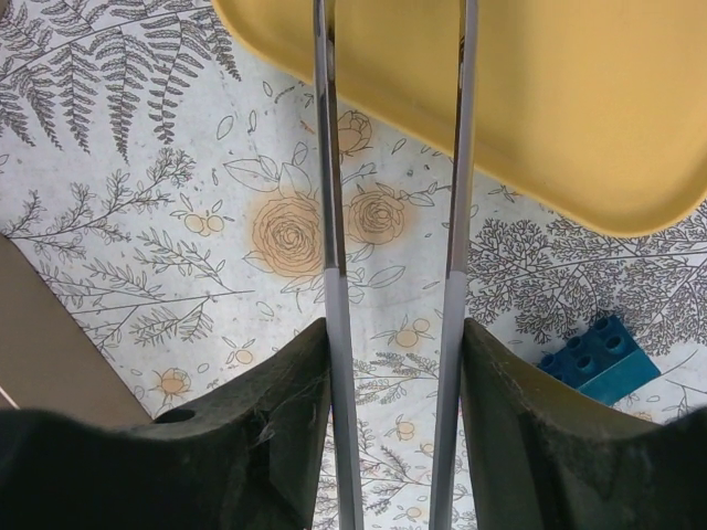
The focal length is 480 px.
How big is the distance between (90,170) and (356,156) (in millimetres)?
125

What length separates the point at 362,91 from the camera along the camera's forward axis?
0.20m

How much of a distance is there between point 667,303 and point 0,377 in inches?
12.31

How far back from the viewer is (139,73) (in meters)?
0.21

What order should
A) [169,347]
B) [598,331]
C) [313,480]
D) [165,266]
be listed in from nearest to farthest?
1. [313,480]
2. [598,331]
3. [165,266]
4. [169,347]

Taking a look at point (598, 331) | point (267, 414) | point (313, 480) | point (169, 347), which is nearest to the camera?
point (267, 414)

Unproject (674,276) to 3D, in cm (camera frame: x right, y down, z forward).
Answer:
(15.5, 0.6, 21.6)

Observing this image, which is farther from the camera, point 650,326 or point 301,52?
point 650,326

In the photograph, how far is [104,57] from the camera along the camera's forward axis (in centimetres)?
21.2

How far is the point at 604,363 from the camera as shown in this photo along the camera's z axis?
0.21m

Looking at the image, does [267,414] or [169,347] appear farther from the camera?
[169,347]

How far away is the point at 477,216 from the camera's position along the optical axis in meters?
0.22

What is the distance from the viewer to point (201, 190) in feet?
0.76

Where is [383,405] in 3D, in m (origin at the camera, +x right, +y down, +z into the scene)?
(0.017, 0.079, 0.267)

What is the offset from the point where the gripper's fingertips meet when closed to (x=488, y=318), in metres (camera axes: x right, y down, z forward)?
(0.056, 0.007, 0.089)

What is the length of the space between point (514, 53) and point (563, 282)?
0.11 metres

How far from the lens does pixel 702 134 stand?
0.613 ft

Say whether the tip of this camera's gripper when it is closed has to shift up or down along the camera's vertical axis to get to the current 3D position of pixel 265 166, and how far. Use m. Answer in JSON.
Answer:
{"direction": "up", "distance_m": 0.065}

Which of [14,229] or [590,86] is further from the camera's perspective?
[14,229]

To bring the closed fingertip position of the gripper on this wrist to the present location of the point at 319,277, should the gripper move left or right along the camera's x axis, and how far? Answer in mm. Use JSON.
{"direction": "left", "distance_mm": 29}

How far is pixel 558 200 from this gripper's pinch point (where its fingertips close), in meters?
0.10

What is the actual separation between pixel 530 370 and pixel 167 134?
0.627 feet

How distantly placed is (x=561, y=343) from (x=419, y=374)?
0.251 feet

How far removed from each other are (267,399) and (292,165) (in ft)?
0.50

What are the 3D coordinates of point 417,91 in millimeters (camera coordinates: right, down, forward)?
(27, -72, 196)

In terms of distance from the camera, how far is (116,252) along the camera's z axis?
0.25 metres

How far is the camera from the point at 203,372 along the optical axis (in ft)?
0.90
